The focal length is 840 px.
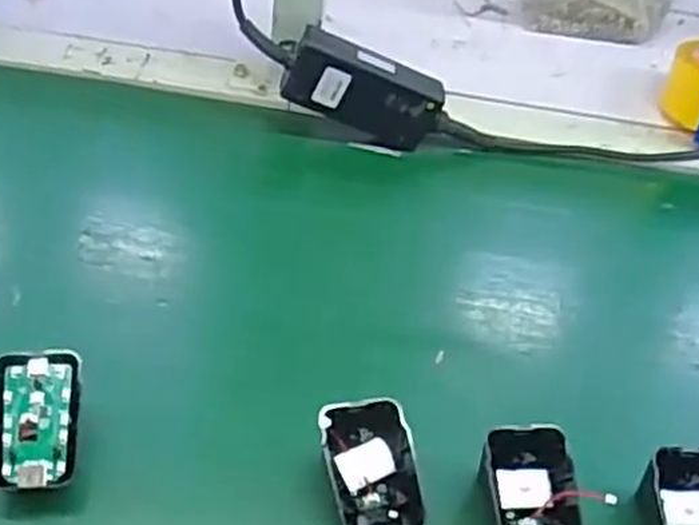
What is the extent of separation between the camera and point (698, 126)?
69.1 centimetres

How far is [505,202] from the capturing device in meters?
0.642

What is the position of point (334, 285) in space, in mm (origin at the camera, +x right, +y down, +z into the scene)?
(-10, 16, 569)

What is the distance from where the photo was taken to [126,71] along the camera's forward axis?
683mm

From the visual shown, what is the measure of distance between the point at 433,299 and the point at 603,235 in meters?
0.158

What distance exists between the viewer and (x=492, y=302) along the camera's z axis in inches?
21.87

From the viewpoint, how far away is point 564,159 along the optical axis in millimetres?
668

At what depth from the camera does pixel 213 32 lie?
729 millimetres

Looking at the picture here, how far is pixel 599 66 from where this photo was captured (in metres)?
0.772

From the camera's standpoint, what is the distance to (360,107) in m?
0.629

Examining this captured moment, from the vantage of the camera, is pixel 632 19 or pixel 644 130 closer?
pixel 644 130

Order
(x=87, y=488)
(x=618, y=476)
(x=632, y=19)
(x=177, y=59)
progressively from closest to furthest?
(x=87, y=488) < (x=618, y=476) < (x=177, y=59) < (x=632, y=19)

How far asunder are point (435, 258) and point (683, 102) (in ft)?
0.855

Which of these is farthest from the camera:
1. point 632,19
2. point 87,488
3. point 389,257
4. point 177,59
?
point 632,19

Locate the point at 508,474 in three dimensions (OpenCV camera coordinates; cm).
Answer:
(8.2, 11.0, 43.0)

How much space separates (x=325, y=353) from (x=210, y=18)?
0.372 meters

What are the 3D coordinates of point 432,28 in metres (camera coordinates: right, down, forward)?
(0.079, -0.223, 0.811)

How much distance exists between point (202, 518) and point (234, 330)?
0.445 ft

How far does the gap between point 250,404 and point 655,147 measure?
41.4 cm

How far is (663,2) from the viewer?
824mm

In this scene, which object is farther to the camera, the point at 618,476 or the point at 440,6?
the point at 440,6

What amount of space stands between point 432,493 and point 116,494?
16.6 cm

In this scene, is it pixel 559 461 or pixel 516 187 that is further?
pixel 516 187
